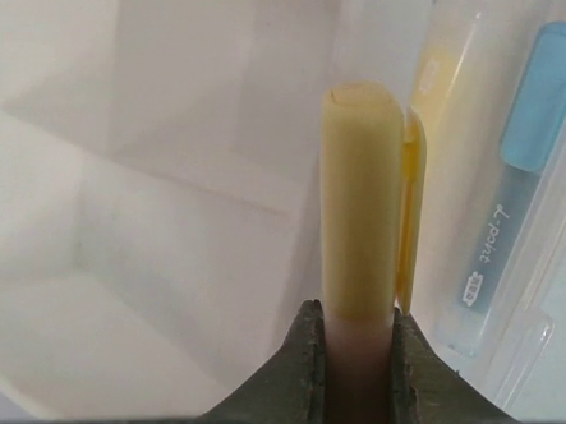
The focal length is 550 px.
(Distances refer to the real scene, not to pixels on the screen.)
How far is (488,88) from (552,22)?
0.033 meters

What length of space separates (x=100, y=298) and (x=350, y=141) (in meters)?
0.207

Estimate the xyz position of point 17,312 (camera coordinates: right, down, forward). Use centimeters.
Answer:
(-10.9, 4.3, 24.7)

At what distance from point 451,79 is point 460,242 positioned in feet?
0.196

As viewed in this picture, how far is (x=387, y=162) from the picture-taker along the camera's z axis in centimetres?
8.8

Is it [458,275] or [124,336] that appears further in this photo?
[124,336]

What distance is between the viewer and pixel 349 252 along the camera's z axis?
9.5cm

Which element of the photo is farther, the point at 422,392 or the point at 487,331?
the point at 487,331

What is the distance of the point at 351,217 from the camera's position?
9.3 centimetres

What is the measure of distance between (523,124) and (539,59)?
20 millimetres

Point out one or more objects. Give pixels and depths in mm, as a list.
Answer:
- white organiser (60, 197): 272 mm
- blue highlighter (548, 100): 159 mm
- yellow-capped pen (360, 183): 90 mm

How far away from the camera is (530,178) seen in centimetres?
16.5

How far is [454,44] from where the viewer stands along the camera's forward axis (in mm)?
194

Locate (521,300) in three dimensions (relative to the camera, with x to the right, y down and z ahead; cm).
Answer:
(15.1, 5.6, 32.6)

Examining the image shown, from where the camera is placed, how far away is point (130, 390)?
216mm

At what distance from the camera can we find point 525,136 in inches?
6.49

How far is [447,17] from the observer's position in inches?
7.57

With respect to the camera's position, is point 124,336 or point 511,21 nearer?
point 511,21
